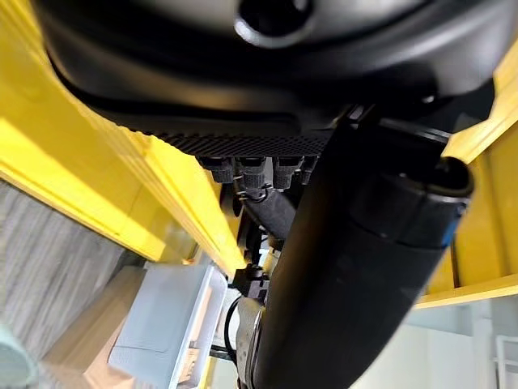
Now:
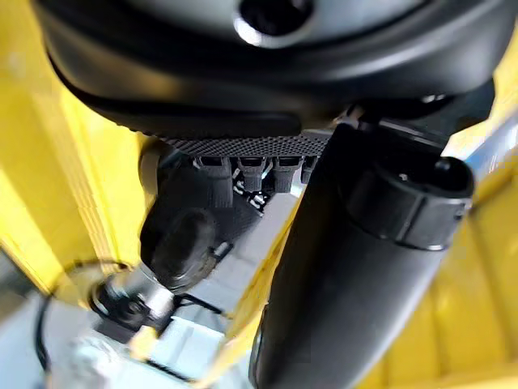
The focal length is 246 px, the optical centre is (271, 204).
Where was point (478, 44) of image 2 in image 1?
on the gripper
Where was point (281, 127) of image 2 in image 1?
on the gripper
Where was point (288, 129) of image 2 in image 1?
on the gripper
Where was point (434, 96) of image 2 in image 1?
on the gripper
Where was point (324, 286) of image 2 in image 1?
on the gripper
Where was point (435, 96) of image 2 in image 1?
on the gripper
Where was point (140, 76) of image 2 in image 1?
on the gripper
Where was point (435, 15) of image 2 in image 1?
on the gripper
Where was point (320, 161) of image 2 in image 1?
on the gripper
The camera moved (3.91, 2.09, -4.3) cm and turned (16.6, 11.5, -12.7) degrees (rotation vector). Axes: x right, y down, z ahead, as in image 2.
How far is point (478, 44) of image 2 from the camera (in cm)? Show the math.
Match in image 1: it moves with the camera, so can't triangulate
Estimated depth: about 4.0 cm
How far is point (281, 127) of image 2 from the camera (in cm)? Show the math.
Match in image 1: it moves with the camera, so can't triangulate
Estimated depth: about 6.2 cm
